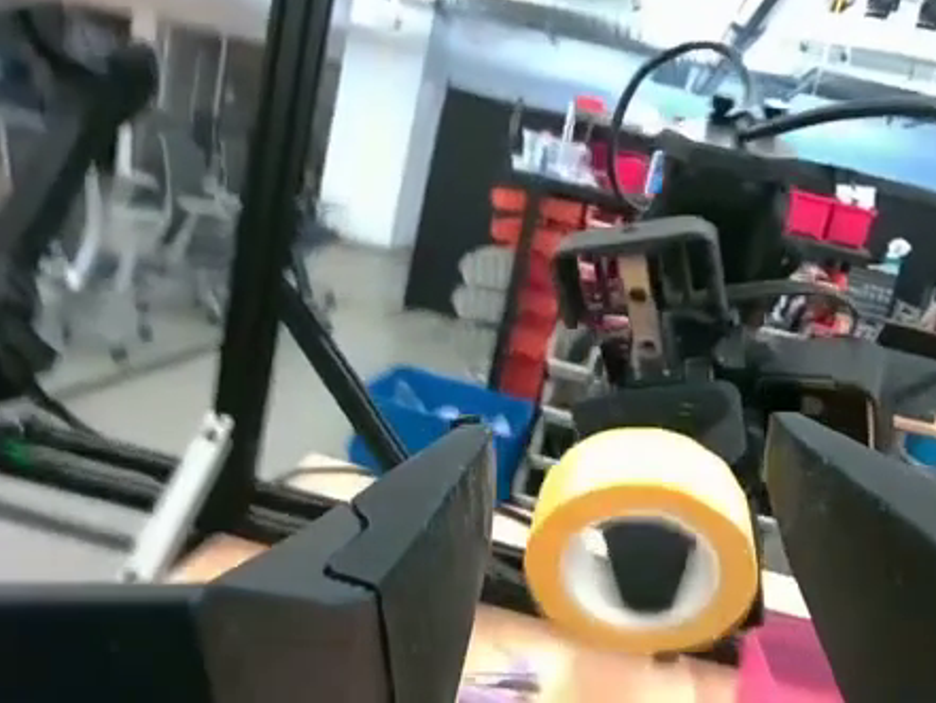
Prompt: How wide is the yellow roll where the fingers would close on it?
Response: The yellow roll: about 5.9 centimeters.

Prompt: Compute the depth of the yellow roll in camera coordinates.
Response: The yellow roll sits about 19.7 centimeters away.

